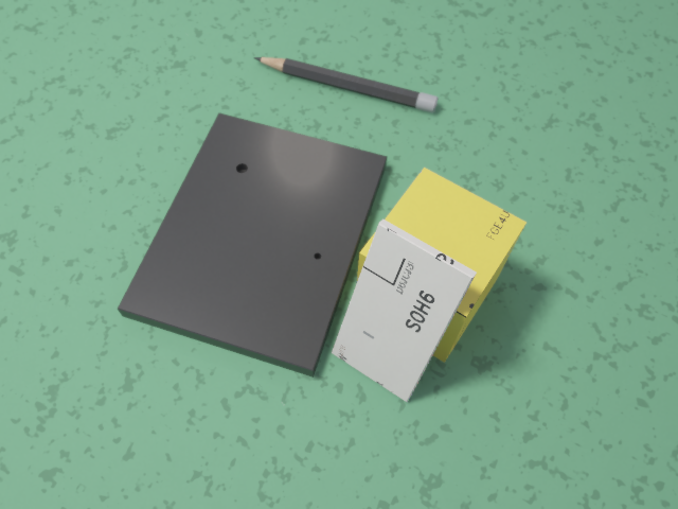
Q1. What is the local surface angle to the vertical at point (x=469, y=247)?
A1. 90 degrees

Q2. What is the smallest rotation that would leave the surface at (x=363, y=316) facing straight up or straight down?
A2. 67 degrees

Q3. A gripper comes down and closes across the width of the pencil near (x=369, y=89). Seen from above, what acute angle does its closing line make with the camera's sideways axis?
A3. 73 degrees

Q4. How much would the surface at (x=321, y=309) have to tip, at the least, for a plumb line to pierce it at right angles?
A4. 0 degrees

